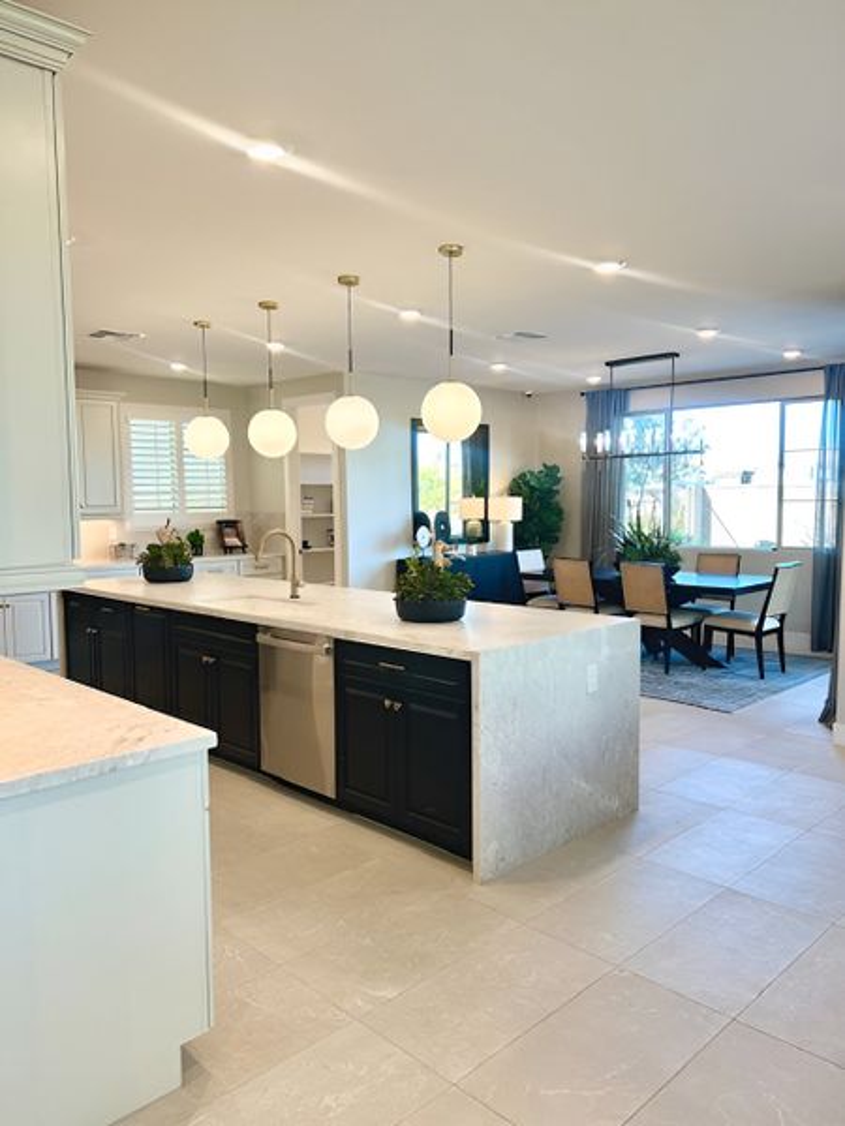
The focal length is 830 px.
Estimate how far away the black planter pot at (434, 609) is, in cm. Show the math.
Opposite edges: (396, 610), (464, 611)
True span ≈ 31.0 cm
Span in the image = √((464 − 396)² + (611 − 610)²) = 68 px
Depth = focal length × true span ÷ span in the image = 830 × 31.0 ÷ 68 = 378.4 cm
